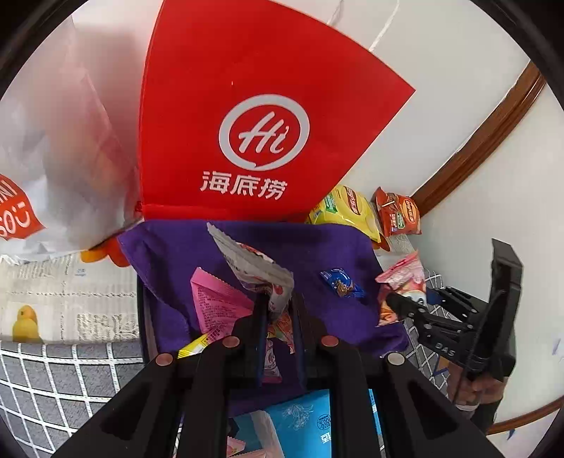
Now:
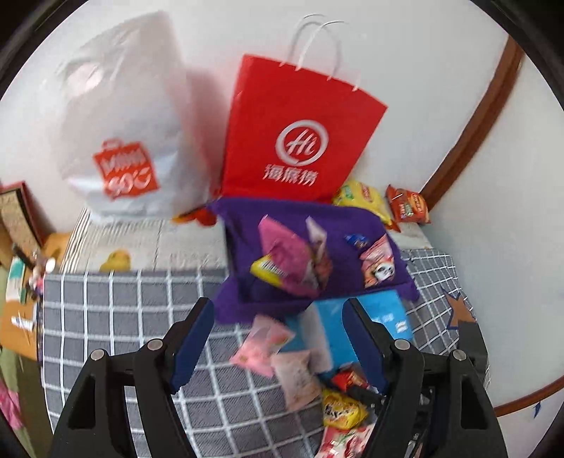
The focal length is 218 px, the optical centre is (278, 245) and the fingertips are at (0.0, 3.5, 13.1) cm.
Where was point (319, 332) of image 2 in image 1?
[275, 450]
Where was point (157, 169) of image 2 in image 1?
[31, 203]
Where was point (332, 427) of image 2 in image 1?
out of view
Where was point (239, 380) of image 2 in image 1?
out of view
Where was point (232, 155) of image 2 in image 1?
[146, 158]
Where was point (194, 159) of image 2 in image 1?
[86, 172]
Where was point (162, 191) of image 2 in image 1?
[50, 229]
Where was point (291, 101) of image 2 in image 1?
[242, 63]
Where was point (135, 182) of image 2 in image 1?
[17, 221]
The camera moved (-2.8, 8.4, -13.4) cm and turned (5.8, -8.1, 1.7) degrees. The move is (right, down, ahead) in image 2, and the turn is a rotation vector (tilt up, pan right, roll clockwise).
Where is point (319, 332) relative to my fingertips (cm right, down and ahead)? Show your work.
Match in image 1: (275, 450)
Lens distortion: too large to triangulate
Depth ≈ 23.8 cm
Right of the camera ≈ 4.9 cm
Down from the camera ≈ 10.3 cm
From the fingertips = (right, down, depth) - fingertips = (4.9, 10.3, 23.8) - (0.0, 3.5, 13.1) = (4.9, 6.8, 10.7) cm
Would the fingertips close on that exact spot? no
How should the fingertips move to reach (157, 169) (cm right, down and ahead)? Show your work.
Match in image 1: (31, 203)
Lens distortion: large, but it mostly cancels out here
With the camera's turn undone = (31, 203) rotated by (-5.8, 8.1, -1.7) degrees = (94, 235)
Shift in y = 235 - 169 = 66 px
Pixels from centre = 235 - 245 = -10 px
Depth = (focal length * move down - pixels from centre * move ahead) / shift = (218 * 8.4 - (-10) * (-13.4)) / 66 = (1831.2 - 134) / 66 = 1697.2 / 66 = 25.7 cm
Right of the camera ≈ -16.9 cm
Down from the camera ≈ -10.6 cm
From the fingertips = (right, down, depth) - fingertips = (-16.9, -10.6, 25.7) - (0.0, 3.5, 13.1) = (-16.9, -14.1, 12.6) cm
Would the fingertips close on that exact spot? no
